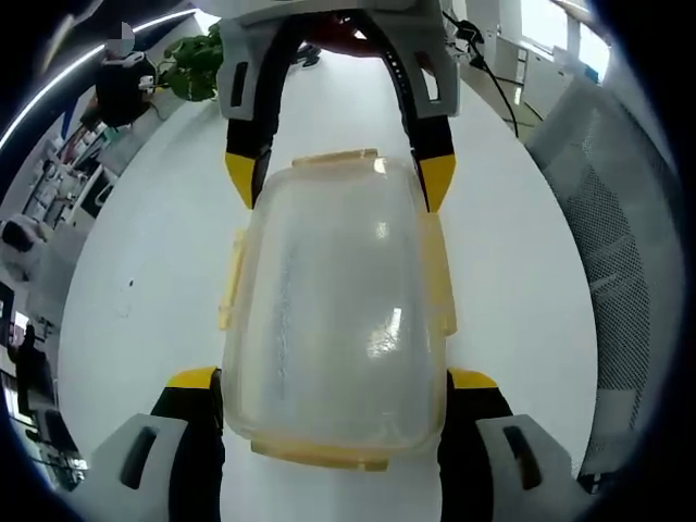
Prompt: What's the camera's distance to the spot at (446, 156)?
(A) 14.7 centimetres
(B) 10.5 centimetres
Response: B

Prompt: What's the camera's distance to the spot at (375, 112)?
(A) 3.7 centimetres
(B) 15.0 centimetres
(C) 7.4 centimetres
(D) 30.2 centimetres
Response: D

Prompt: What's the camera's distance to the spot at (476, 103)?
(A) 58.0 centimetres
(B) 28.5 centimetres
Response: B

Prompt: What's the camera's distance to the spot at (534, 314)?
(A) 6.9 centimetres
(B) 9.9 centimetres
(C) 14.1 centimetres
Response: C

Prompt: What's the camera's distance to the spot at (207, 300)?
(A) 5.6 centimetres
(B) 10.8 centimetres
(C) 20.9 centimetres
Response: C

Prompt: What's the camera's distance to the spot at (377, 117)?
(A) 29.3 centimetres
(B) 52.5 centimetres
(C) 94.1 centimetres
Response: A

